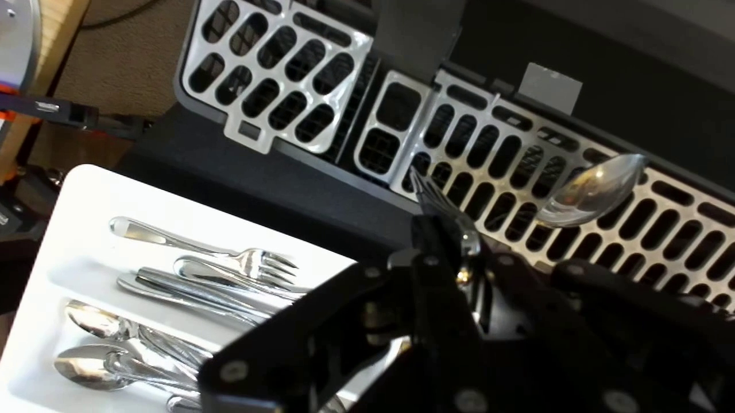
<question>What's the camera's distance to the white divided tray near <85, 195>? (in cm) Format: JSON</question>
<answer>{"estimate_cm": 32.6}</answer>
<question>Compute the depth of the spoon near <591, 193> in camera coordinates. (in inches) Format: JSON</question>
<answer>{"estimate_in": 6.7}</answer>
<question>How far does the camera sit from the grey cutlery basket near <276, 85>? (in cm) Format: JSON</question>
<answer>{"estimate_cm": 22.2}</answer>
